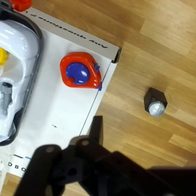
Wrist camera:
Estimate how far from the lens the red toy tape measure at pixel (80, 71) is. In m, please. 0.292
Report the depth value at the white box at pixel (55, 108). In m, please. 0.370
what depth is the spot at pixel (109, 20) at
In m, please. 0.393
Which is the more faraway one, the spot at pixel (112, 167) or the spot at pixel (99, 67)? spot at pixel (99, 67)
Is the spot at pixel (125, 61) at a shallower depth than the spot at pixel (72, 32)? no
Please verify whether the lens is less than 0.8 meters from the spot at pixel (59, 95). yes
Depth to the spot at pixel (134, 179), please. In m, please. 0.079
